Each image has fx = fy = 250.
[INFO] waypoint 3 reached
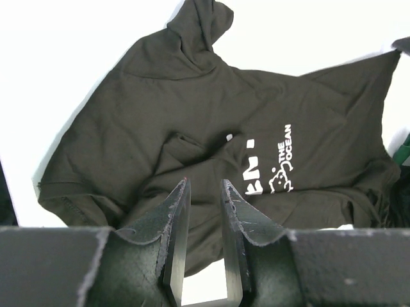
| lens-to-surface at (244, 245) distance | 6.5 centimetres |
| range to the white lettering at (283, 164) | 41.9 centimetres |
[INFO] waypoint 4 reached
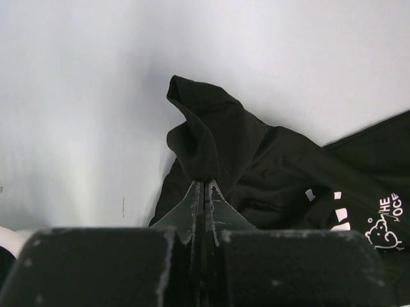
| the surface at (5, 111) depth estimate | 27.3 centimetres |
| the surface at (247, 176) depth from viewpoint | 31.1 centimetres |
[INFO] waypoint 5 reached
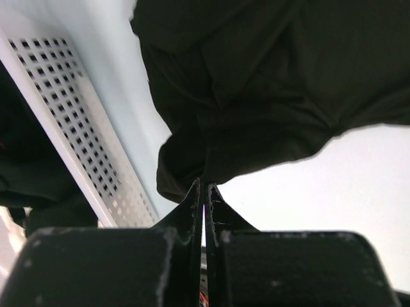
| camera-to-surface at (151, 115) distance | 27.8 centimetres |
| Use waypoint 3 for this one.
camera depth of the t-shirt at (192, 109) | 33.1 centimetres |
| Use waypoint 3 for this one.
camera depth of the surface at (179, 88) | 31.7 centimetres |
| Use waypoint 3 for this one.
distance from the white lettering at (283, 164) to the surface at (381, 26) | 36.5 centimetres |
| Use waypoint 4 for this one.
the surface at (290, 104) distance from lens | 31.2 centimetres |
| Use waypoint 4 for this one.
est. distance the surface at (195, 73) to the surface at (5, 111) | 21.6 centimetres |
